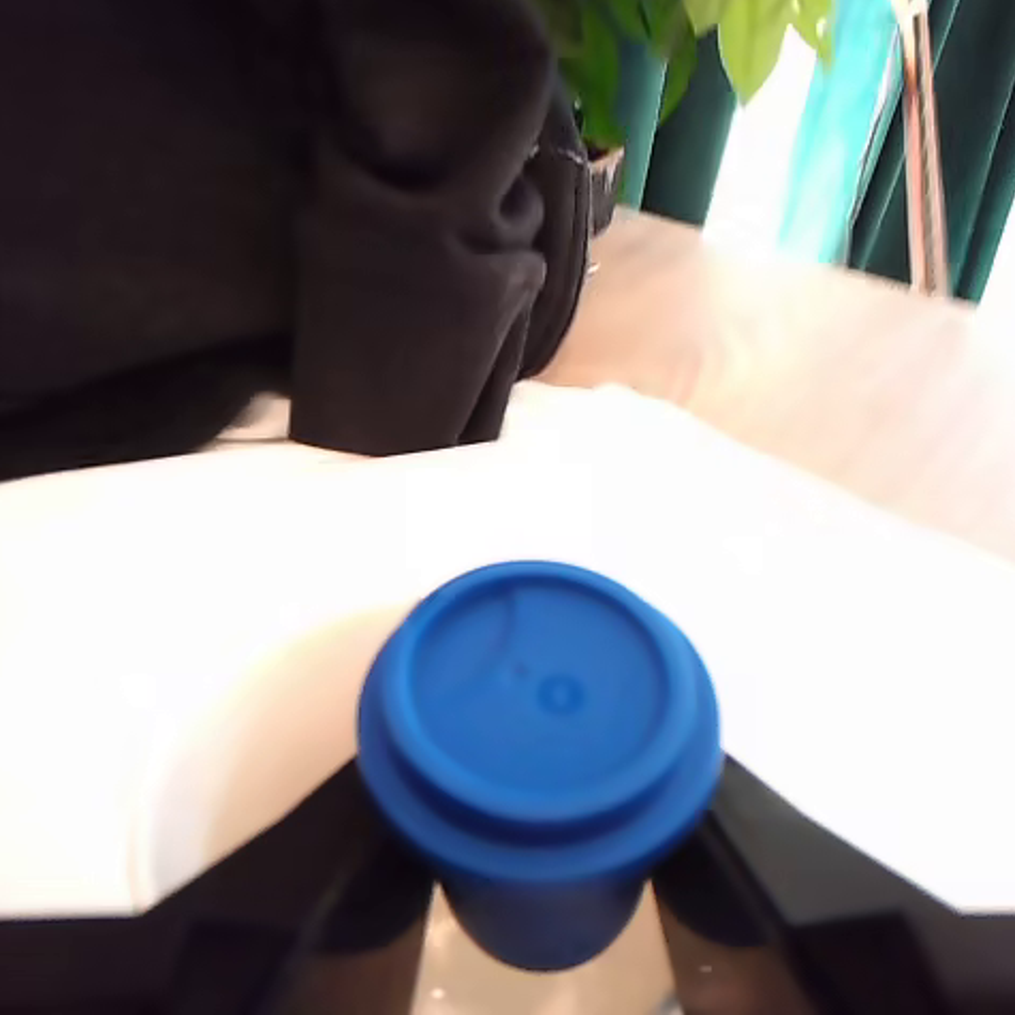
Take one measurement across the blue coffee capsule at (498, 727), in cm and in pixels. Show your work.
True size ≈ 3.0 cm
Edges: (382, 646), (670, 849)
Apparent size = √((670 − 382)² + (849 − 646)²) = 352 px
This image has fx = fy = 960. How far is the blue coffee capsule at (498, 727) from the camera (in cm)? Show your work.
Distance = focal length × true size / apparent size = 960 × 3.0 / 352 = 8.2 cm
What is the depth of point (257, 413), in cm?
32.2
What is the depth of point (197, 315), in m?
0.281
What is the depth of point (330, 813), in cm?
9.7
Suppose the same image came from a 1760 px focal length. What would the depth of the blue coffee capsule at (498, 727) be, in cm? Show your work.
Distance = focal length × true size / apparent size = 1760 × 3.0 / 352 = 15.0 cm
